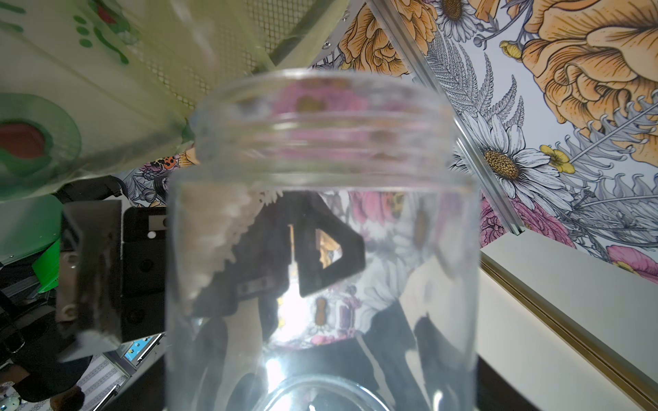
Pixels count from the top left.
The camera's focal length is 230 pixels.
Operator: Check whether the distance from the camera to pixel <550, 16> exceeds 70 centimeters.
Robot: no
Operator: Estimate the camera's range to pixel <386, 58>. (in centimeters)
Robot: About 69.0 centimeters.
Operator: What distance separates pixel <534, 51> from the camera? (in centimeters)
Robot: Depth: 37.3 centimeters.
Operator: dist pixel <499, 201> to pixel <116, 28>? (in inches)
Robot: Roughly 37.7 inches.
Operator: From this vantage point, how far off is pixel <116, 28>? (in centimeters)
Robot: I'd estimate 12.5 centimeters.
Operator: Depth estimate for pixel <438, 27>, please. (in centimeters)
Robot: It's about 52.8 centimeters away.
